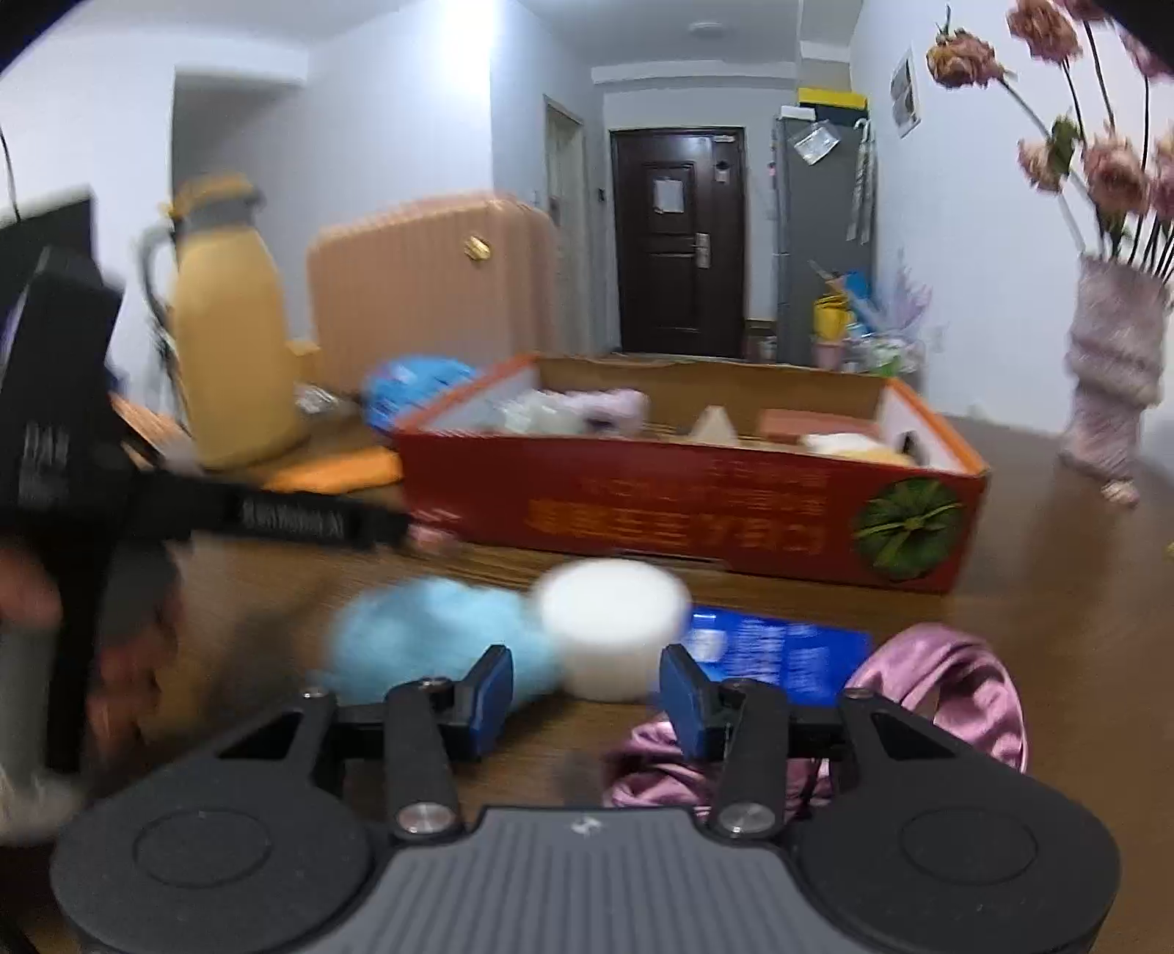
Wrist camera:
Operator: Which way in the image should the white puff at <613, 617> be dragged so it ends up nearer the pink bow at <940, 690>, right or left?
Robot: right
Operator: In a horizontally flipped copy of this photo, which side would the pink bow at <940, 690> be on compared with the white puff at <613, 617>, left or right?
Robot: left
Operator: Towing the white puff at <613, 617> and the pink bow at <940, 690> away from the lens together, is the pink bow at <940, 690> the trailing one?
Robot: yes
